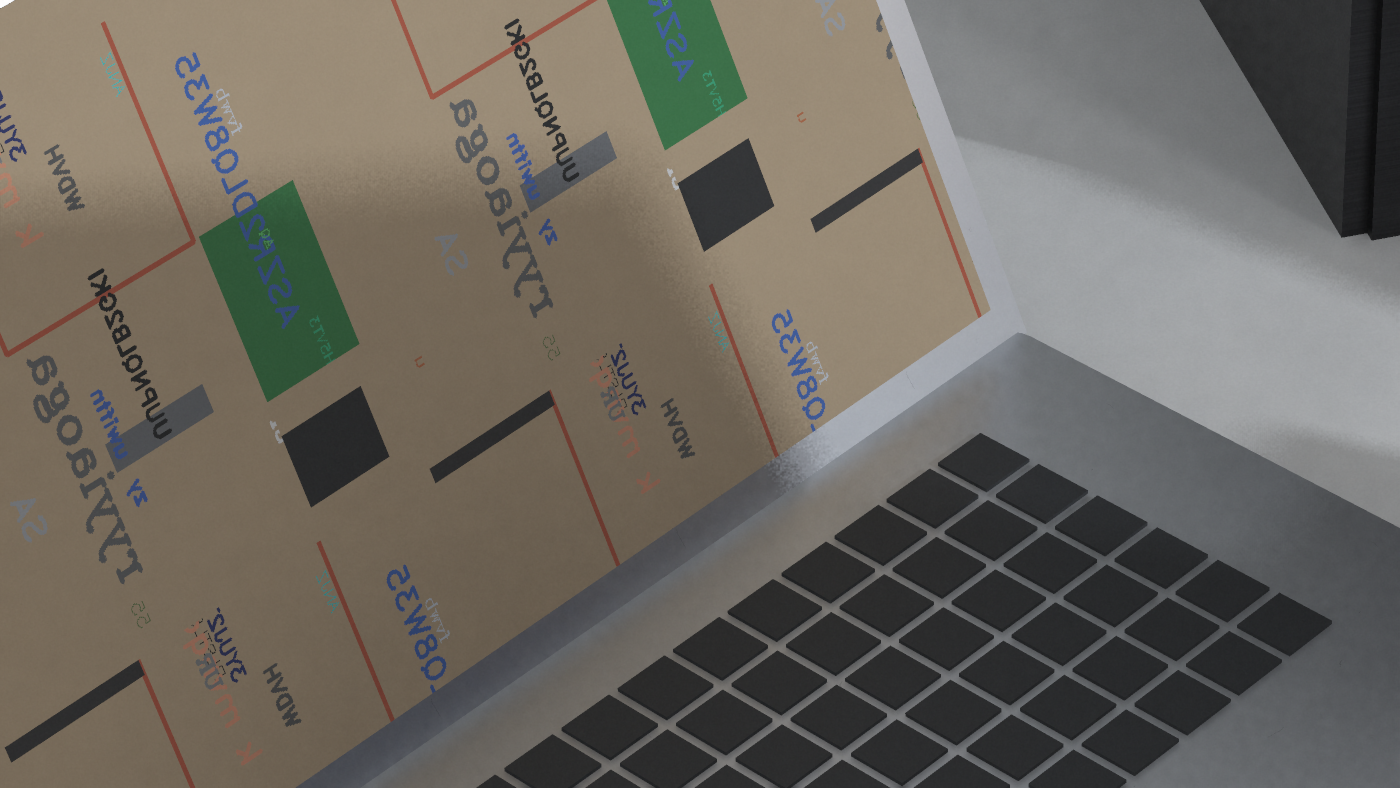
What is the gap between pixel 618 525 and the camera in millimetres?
1397

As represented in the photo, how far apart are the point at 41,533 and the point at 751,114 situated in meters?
0.23

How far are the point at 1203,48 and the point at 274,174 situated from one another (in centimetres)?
36.1

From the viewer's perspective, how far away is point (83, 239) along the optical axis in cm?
129.7

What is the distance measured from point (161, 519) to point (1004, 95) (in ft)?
1.18

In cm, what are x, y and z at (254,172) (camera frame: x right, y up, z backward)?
(-10.2, 5.1, -132.7)

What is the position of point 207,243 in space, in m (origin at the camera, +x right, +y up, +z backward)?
(-0.112, 0.034, -1.319)

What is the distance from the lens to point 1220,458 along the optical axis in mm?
1437

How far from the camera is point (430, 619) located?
1.36 metres

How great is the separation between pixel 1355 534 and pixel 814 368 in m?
0.14

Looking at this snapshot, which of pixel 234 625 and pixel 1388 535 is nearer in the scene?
pixel 234 625

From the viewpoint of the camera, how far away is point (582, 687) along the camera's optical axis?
1375 millimetres

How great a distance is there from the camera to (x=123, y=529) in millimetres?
1305

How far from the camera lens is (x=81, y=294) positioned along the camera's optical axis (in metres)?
1.30

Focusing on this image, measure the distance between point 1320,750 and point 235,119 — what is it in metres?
0.29

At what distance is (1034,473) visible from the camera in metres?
1.43

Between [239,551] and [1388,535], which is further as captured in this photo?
[1388,535]

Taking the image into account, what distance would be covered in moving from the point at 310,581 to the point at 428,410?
52 mm

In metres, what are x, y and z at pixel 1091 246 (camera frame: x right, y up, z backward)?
(0.103, 0.039, -1.529)

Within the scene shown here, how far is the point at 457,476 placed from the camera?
4.480 feet
